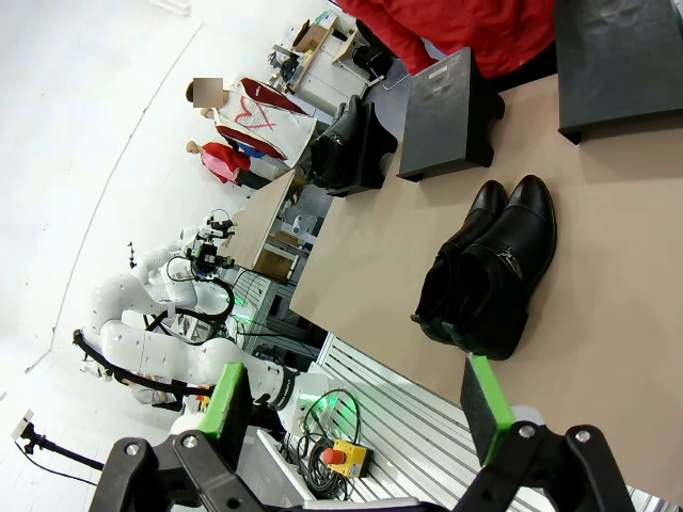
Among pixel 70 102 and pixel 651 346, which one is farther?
pixel 70 102

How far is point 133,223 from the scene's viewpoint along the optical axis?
4152 millimetres

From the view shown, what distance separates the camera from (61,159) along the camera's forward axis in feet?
11.970

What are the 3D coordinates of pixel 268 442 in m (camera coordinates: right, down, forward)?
(-0.241, 0.580, 1.153)

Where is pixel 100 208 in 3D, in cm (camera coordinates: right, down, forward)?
(-286.7, -65.5, 394.9)

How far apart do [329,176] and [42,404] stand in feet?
12.362

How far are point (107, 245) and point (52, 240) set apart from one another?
72.9cm

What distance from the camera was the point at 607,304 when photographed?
1.206 ft

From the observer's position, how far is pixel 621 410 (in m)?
0.303

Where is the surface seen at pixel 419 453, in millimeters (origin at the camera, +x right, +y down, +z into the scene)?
(154, 378, 697)

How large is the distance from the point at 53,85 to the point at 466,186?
16.803ft

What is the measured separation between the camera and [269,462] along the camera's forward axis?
1.074 metres

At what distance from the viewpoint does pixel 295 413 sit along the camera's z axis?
3.351 feet

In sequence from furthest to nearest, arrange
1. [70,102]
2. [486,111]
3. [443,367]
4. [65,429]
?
[70,102], [65,429], [486,111], [443,367]

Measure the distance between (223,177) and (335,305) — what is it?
388.2 cm

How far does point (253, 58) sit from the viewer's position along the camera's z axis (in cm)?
452.3

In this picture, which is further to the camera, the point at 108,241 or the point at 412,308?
the point at 108,241

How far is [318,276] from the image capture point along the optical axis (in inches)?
44.69

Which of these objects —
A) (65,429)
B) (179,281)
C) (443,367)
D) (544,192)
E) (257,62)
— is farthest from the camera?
(257,62)

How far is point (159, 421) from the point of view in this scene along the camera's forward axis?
3708 millimetres

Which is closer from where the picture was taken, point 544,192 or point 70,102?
point 544,192

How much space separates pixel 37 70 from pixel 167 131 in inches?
81.55

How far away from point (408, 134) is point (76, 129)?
15.150 feet
